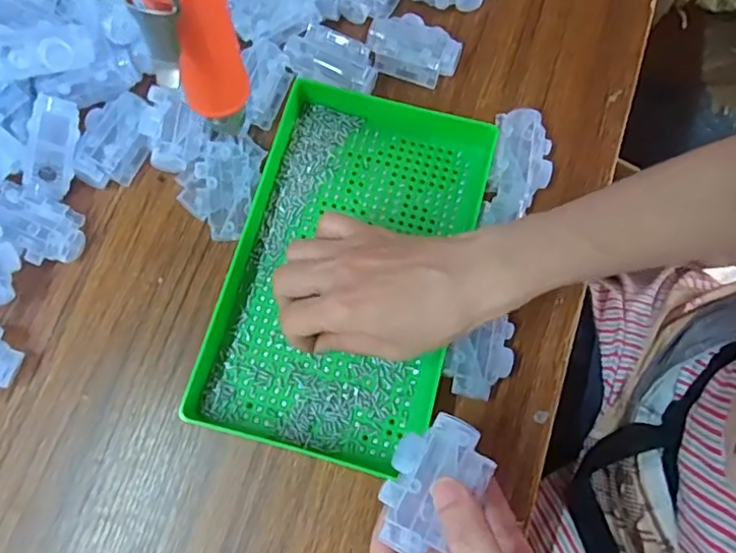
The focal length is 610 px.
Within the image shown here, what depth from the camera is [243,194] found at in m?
0.43

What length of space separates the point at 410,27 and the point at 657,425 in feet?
1.15

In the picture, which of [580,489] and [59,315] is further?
[580,489]

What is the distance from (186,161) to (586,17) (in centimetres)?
33.1

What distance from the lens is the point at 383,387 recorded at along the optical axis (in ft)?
1.29

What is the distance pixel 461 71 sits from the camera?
47.3 cm

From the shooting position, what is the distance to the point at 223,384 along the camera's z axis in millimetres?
391

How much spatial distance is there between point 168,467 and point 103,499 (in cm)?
4.4

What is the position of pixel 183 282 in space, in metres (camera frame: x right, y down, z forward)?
(-0.129, 0.004, 0.423)

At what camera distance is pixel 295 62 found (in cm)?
45.1

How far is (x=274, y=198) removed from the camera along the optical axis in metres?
0.42

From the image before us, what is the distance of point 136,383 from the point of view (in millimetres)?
403

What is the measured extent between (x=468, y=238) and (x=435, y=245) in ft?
0.06

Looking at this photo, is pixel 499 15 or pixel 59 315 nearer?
pixel 59 315

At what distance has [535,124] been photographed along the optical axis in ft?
1.42

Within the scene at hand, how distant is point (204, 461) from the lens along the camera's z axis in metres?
0.39

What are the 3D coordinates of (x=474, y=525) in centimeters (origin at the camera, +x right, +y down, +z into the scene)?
(4.8, 11.2, 27.4)

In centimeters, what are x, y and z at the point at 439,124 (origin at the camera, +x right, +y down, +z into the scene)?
(5.0, -10.6, 42.3)

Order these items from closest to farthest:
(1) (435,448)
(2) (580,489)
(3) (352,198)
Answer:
1. (1) (435,448)
2. (3) (352,198)
3. (2) (580,489)

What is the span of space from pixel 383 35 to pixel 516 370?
26.5 centimetres

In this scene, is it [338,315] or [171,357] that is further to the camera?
[171,357]

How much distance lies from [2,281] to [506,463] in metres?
0.34

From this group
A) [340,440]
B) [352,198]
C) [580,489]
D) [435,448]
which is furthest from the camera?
[580,489]
